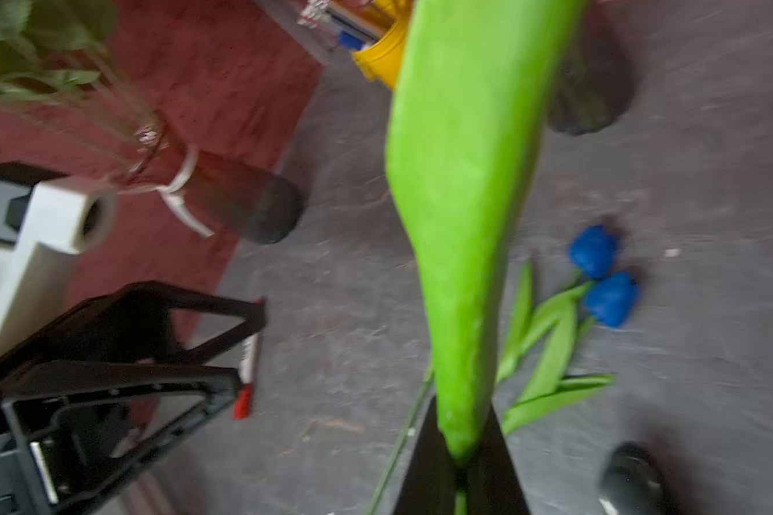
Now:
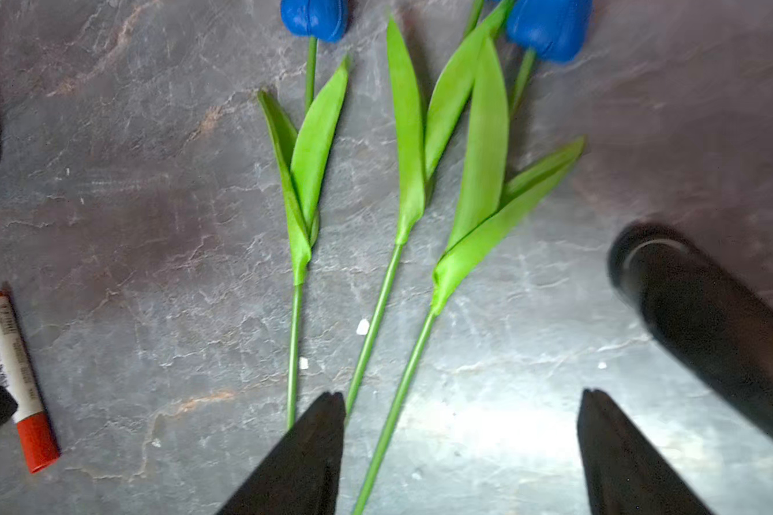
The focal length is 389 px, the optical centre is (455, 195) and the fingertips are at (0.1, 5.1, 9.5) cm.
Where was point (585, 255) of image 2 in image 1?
[595, 447]
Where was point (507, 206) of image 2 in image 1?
[559, 394]
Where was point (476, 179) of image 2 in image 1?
[545, 371]
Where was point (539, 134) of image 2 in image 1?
[591, 360]
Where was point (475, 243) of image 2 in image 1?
[534, 406]
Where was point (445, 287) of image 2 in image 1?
[509, 425]
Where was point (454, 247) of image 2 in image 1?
[521, 403]
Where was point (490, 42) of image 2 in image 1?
[572, 302]
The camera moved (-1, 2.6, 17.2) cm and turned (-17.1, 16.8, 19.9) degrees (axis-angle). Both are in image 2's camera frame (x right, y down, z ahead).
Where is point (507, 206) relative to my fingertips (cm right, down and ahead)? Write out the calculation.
Same point in image 1: (559, 394)
Lens distortion: small, but non-square pixels can throw off triangulation
Depth by eye ≈ 17.9 cm
Right of the camera = (x − centre x) × depth / focal length = (507 − 455) × 17.9 / 389 = 2.4 cm
Down from the camera = (y − centre y) × depth / focal length = (206 − 195) × 17.9 / 389 = 0.5 cm
From the fingertips = (right, down, depth) − fingertips = (2.4, 0.5, 17.9) − (0.1, 5.1, 9.5) = (2.3, -4.6, 8.4) cm
Between the fingers? no
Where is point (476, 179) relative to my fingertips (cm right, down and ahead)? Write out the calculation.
Same point in image 1: (545, 371)
Lens distortion: small, but non-square pixels can throw off triangulation
Depth by eye ≈ 18.0 cm
Right of the camera = (x − centre x) × depth / focal length = (476 − 455) × 18.0 / 389 = 1.0 cm
Down from the camera = (y − centre y) × depth / focal length = (179 − 195) × 18.0 / 389 = -0.7 cm
From the fingertips = (right, down, depth) − fingertips = (1.0, -0.7, 18.0) − (0.1, 5.1, 9.5) = (0.9, -5.8, 8.5) cm
Between the fingers? no
